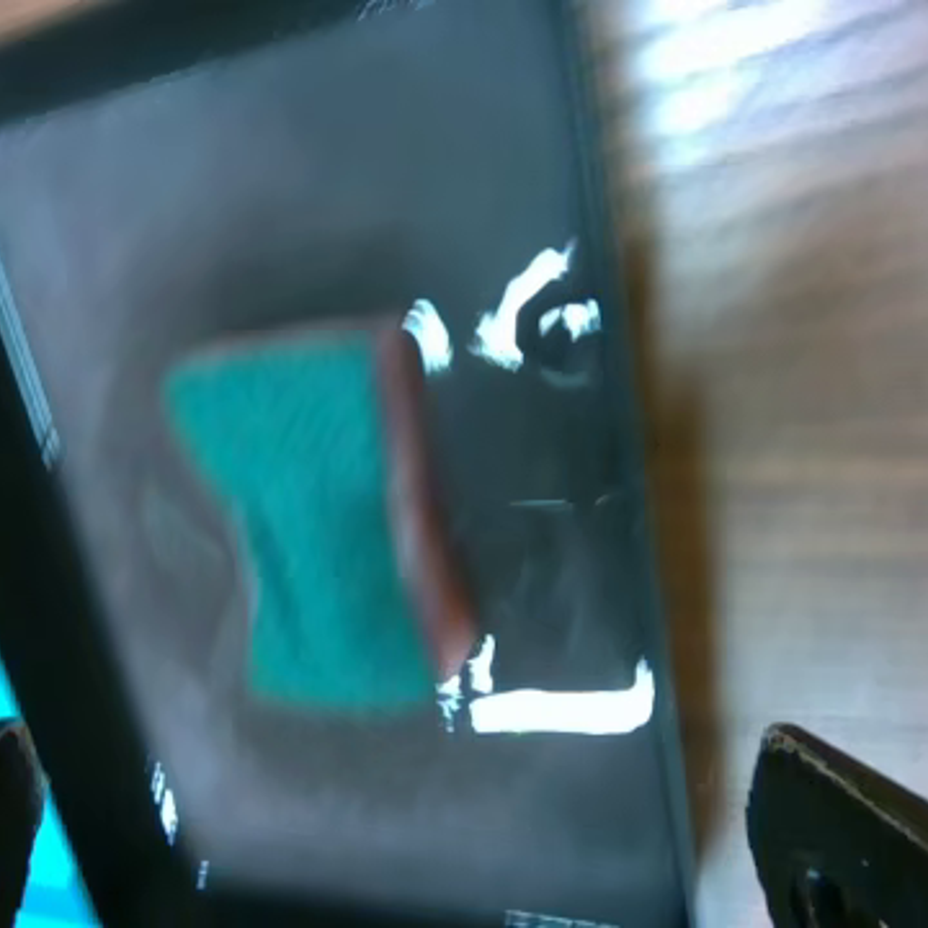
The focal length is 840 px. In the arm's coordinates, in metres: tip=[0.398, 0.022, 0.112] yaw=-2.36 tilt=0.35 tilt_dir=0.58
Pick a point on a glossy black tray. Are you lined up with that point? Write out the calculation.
Glossy black tray: at (199, 171)
Going straight down, the gripper lands at: (560, 444)
Error right in the picture ≈ -0.094 m
Error up in the picture ≈ 0.060 m
Picture right, in the arm's axes = (cos(yaw), sin(yaw)) = (cos(-2.36), sin(-2.36)) = (-0.710, -0.704)
Picture up, in the arm's axes = (-sin(yaw), cos(yaw)) = (0.704, -0.710)
Move = error right × picture right + error up × picture up = -0.094 × (-0.710, -0.704) + 0.060 × (0.704, -0.710) = (0.109, 0.024) m
Goal = tip + move = (0.398, 0.022) + (0.109, 0.024) = (0.507, 0.046) m
Length of the move = √(0.109² + 0.024²) = 0.112 m
Lined up (within 0.02 m)? 0.112 ≥ 0.02, so no
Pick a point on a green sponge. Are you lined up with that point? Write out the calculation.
Green sponge: at (274, 398)
Going straight down, the gripper lands at: (560, 444)
Error right in the picture ≈ -0.072 m
Error up in the picture ≈ 0.005 m
Picture right, in the arm's axes = (cos(yaw), sin(yaw)) = (cos(-2.36), sin(-2.36)) = (-0.710, -0.704)
Picture up, in the arm's axes = (-sin(yaw), cos(yaw)) = (0.704, -0.710)
Move = error right × picture right + error up × picture up = -0.072 × (-0.710, -0.704) + 0.005 × (0.704, -0.710) = (0.055, 0.047) m
Goal = tip + move = (0.398, 0.022) + (0.055, 0.047) = (0.453, 0.069) m
Length of the move = √(0.055² + 0.047²) = 0.072 m
Lined up (within 0.02 m)? 0.072 ≥ 0.02, so no
